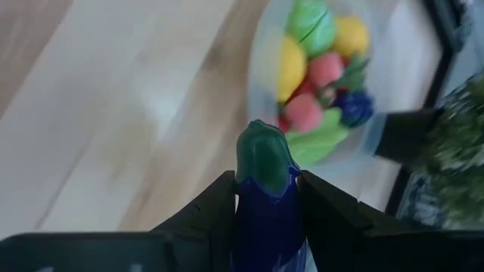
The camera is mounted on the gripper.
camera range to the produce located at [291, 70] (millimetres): 193
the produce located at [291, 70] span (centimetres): 4.3
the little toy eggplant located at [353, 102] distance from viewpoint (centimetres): 21.9
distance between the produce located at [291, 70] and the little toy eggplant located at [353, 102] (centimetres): 6.9
